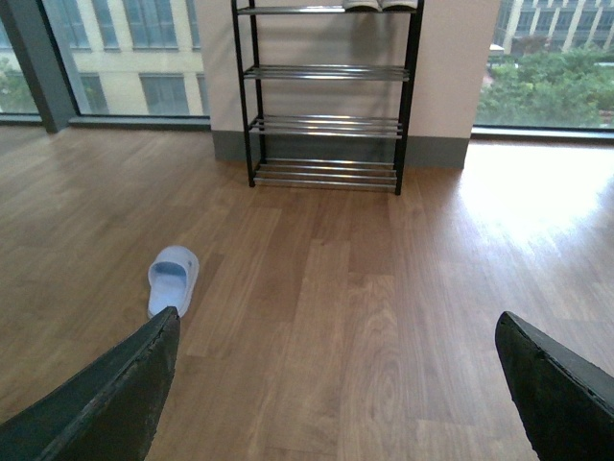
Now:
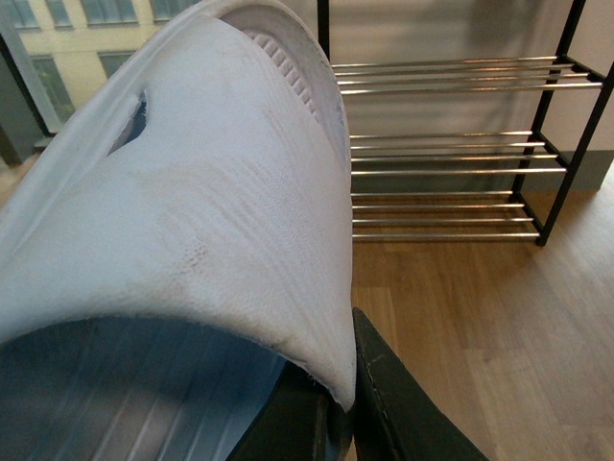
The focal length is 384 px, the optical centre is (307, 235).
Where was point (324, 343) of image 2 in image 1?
moved
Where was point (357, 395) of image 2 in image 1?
on the gripper
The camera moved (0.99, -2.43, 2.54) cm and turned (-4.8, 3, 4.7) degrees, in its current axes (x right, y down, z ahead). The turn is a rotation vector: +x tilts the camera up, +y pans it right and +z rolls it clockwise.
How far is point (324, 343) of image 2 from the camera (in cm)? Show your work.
Same point in image 1: it moved, so can't triangulate
Depth by eye: about 6.8 cm
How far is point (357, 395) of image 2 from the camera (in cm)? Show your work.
Same point in image 1: it moves with the camera, so can't triangulate
Depth by eye: about 7.0 cm
